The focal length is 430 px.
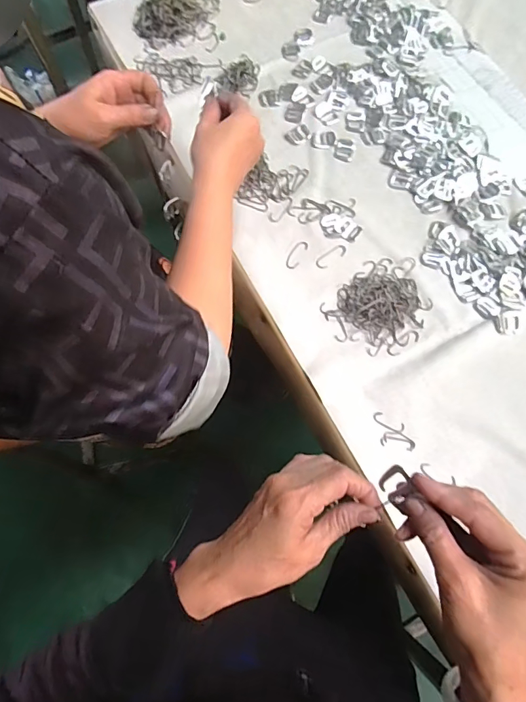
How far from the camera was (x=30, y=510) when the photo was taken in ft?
4.274

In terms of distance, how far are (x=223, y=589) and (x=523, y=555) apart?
18.7 centimetres

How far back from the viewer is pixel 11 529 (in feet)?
4.172

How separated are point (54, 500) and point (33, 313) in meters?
1.340

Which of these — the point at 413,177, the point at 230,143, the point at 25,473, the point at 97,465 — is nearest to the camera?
the point at 230,143

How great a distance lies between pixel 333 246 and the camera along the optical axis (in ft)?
1.790

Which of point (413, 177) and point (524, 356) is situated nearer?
point (524, 356)

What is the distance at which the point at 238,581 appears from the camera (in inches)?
11.30

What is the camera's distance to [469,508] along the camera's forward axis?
0.849 ft

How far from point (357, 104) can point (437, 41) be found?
18.4 cm

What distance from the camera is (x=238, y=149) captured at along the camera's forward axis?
1.413 ft

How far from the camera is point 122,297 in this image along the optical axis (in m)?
0.244

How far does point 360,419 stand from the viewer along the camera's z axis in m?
0.467

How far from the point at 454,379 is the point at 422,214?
0.223 metres

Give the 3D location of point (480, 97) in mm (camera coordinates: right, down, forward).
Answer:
(319, -370, 634)

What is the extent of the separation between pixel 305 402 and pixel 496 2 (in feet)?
2.445

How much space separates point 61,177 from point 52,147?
0.042 ft

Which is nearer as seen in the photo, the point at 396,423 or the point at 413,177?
the point at 396,423

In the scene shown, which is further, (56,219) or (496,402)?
(496,402)

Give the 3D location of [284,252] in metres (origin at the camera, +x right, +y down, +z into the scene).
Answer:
(0.028, -0.124, 0.545)

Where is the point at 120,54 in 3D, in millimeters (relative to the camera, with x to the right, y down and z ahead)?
(-221, -461, 680)

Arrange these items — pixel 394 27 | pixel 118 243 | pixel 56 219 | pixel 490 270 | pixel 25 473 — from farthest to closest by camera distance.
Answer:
pixel 25 473 > pixel 394 27 > pixel 490 270 > pixel 118 243 > pixel 56 219

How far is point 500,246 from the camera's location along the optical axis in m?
0.535
